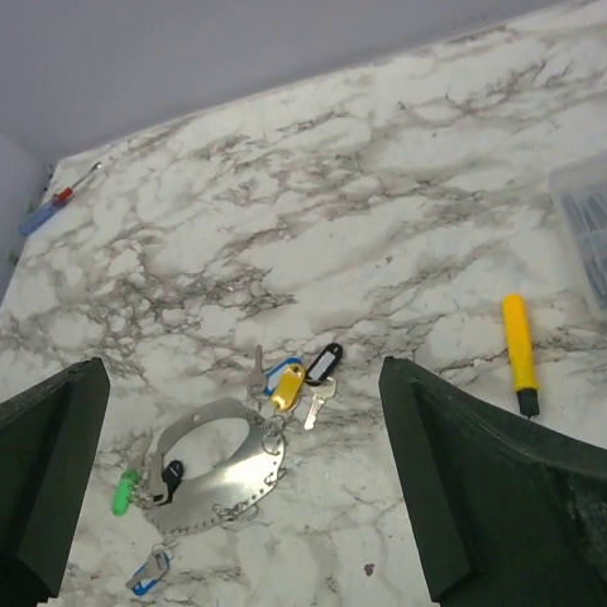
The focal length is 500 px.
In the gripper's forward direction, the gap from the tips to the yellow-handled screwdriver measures 6.3 in.
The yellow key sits 18.8 in from the camera.
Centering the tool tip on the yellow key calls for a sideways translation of 1.3 in right.
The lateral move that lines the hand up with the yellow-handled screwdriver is 8.3 in right.
